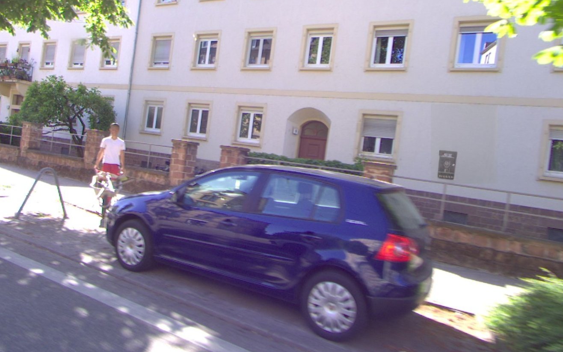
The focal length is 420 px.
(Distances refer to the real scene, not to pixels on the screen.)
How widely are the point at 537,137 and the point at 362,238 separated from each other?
11.1 meters

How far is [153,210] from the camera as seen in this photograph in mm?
4921

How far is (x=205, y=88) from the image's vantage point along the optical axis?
1828cm

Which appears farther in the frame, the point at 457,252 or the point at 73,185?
the point at 73,185

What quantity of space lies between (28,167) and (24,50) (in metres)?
15.2

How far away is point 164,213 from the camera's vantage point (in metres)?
4.85

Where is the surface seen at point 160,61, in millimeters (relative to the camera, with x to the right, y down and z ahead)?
(-5855, -5314, 19872)

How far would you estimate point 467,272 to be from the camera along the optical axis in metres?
7.40

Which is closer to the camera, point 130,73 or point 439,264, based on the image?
point 439,264

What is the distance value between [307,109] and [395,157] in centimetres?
373

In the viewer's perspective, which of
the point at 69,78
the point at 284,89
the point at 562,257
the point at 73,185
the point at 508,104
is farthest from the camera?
the point at 69,78

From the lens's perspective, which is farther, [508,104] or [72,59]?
[72,59]

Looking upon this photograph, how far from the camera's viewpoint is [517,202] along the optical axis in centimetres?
1283

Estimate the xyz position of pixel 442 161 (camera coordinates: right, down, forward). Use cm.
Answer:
(515, -47, 1392)

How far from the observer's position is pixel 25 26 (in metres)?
12.7

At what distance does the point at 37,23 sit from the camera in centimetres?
977

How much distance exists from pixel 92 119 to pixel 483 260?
15.9 m

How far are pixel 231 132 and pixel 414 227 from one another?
1401 centimetres

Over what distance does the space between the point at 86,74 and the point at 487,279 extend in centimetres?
2163

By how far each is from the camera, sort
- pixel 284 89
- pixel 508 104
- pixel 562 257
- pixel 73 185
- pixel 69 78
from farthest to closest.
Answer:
1. pixel 69 78
2. pixel 284 89
3. pixel 508 104
4. pixel 73 185
5. pixel 562 257

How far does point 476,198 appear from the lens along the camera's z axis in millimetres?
13325

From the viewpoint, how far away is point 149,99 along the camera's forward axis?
782 inches

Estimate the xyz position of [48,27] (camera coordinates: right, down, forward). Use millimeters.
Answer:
(-6482, -3968, 11230)
